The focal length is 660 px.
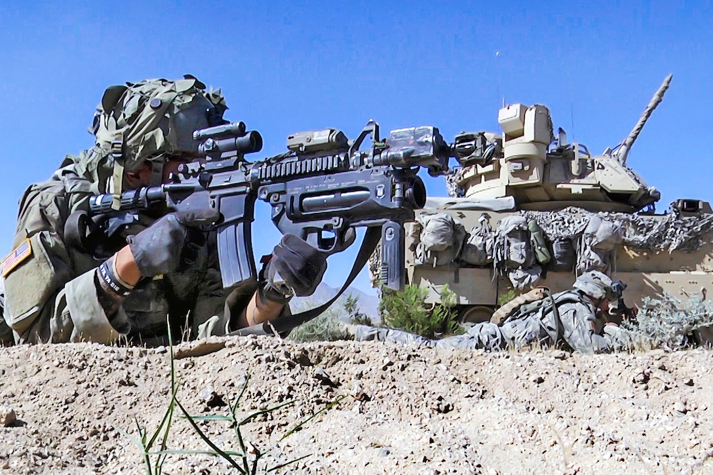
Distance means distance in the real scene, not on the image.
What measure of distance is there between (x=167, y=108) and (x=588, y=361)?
358 cm

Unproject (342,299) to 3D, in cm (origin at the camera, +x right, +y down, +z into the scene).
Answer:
(-23, 102, 1083)

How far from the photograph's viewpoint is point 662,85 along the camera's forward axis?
13.7 m

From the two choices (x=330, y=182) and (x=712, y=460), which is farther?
(x=330, y=182)

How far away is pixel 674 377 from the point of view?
3072mm

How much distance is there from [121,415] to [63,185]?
3.01 m

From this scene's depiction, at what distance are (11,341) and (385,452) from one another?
4408 mm

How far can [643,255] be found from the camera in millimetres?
11484

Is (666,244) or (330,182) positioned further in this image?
(666,244)

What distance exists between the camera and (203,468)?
217 centimetres

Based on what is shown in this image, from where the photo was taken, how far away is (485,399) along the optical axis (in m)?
2.91

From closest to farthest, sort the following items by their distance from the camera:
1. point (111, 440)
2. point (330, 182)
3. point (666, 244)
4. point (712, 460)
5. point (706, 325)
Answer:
point (712, 460), point (111, 440), point (330, 182), point (706, 325), point (666, 244)

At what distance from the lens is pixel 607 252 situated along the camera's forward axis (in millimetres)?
11109

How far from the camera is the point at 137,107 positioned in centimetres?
518

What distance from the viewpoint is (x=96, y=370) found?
316 cm

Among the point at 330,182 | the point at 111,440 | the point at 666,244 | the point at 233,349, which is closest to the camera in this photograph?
the point at 111,440

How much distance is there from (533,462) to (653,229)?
10.3 meters

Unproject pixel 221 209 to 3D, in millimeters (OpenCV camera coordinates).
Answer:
(-941, -191, 4566)

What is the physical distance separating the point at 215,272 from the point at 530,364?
9.07 ft

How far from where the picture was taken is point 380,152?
396 centimetres

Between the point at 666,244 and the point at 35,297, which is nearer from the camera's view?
the point at 35,297

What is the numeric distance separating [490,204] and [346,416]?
30.9 feet

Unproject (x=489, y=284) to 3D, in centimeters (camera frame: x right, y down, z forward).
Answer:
(227, 79, 1121)
